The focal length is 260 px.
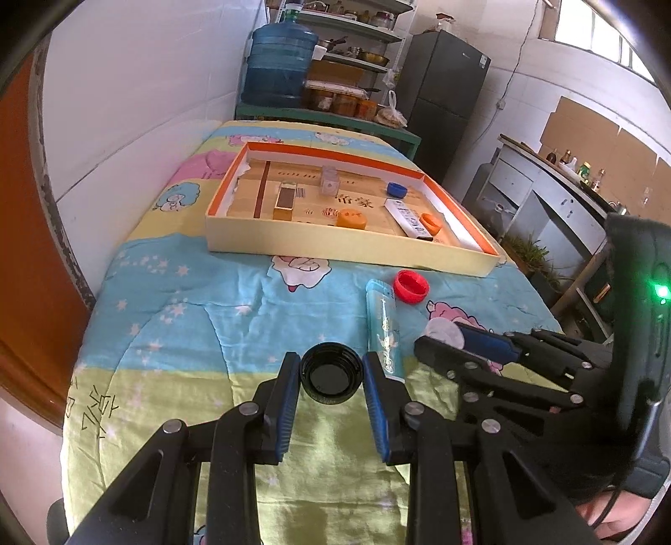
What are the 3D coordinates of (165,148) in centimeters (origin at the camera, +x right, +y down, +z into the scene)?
(-21.9, -18.8, 24.5)

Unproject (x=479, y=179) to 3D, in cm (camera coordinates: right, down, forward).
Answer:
(106.6, -81.8, 151.4)

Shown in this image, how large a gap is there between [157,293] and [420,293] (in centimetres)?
20.8

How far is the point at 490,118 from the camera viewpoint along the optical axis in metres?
1.551

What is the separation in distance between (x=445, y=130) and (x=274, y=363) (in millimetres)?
2349

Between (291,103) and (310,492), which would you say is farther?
(291,103)

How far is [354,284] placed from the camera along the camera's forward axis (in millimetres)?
201

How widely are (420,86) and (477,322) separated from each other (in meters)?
2.079

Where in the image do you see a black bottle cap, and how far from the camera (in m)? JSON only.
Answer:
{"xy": [331, 377], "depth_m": 0.123}

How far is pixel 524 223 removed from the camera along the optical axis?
1126mm

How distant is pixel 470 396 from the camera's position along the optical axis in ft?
0.305

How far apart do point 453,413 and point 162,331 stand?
19.4 centimetres

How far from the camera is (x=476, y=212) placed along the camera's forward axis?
1427 millimetres

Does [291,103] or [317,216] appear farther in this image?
[291,103]

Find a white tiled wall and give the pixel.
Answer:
(139, 104)

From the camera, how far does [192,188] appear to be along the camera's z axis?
0.843ft

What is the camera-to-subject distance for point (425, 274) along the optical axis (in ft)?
0.769

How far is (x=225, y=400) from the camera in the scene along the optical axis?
0.120 meters

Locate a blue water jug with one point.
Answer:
[279, 63]

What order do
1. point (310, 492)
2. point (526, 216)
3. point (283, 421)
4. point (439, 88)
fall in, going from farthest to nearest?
point (439, 88), point (526, 216), point (310, 492), point (283, 421)

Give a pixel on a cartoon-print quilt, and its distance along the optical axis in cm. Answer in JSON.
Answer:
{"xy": [200, 318], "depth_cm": 14.9}

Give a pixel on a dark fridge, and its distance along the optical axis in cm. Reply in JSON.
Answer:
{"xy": [445, 92], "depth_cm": 144.7}
